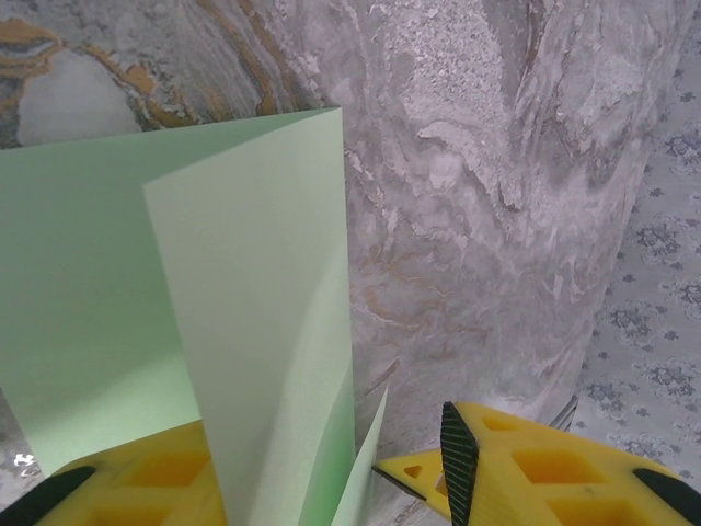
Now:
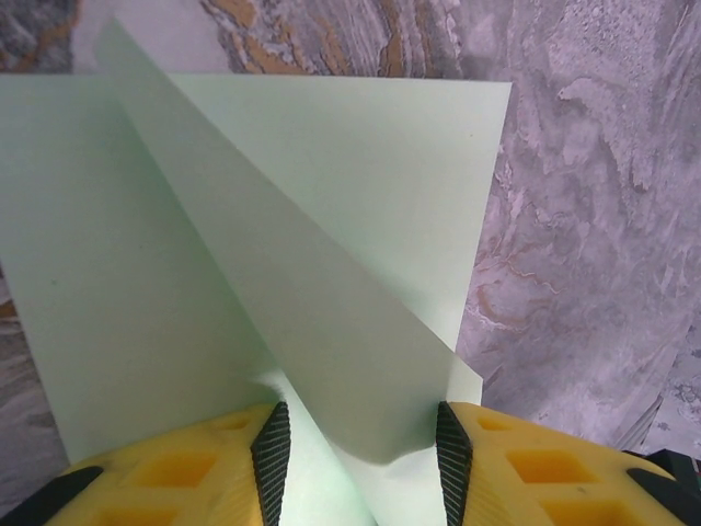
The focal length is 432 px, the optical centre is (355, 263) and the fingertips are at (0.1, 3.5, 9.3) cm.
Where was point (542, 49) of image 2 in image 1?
[397, 101]
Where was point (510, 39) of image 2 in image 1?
[367, 95]
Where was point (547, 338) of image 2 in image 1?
[440, 335]
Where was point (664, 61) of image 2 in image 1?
[514, 107]
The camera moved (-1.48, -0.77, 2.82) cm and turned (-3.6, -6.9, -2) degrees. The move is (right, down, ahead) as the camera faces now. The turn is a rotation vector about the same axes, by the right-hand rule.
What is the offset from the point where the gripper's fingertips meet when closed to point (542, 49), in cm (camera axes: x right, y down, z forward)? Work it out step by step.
Match in image 1: (397, 101)
Lens distortion: small
Without the rotation = (397, 101) rotated by (3.6, 6.9, 2) degrees = (459, 68)
Disparity in x = 459 − 542 = -83 px
Pixels from centre = 459 − 355 = 104 px
Depth = (focal length × move right − pixels from centre × move ahead) / disparity = (432 × (-1.48) − 104 × 2.82) / (-83) = (-639.36 − 293.28) / (-83) = -932.64 / (-83) = 11.2 cm
Right of the camera = (x − centre x) × depth / focal length = (542 − 355) × 11.2 / 432 = 4.8 cm
Down from the camera = (y − centre y) × depth / focal length = (49 − 263) × 11.2 / 432 = -5.5 cm
Offset = (right, down, depth) − fingertips = (4.8, -5.5, 11.2) − (0.1, 3.5, 9.3) = (4.7, -9.0, 1.9) cm
Would the fingertips close on that exact spot? no
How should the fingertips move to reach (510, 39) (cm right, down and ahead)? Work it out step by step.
Match in image 1: (367, 95)
Lens distortion: small
Without the rotation = (367, 95) rotated by (3.6, 6.9, 2) degrees = (427, 62)
Disparity in x = 427 − 510 = -83 px
Pixels from centre = 427 − 355 = 72 px
Depth = (focal length × move right − pixels from centre × move ahead) / disparity = (432 × (-1.48) − 72 × 2.82) / (-83) = (-639.36 − 203.04) / (-83) = -842.4 / (-83) = 10.1 cm
Right of the camera = (x − centre x) × depth / focal length = (510 − 355) × 10.1 / 432 = 3.6 cm
Down from the camera = (y − centre y) × depth / focal length = (39 − 263) × 10.1 / 432 = -5.2 cm
Offset = (right, down, depth) − fingertips = (3.6, -5.2, 10.1) − (0.1, 3.5, 9.3) = (3.5, -8.7, 0.8) cm
Would the fingertips close on that exact spot? no
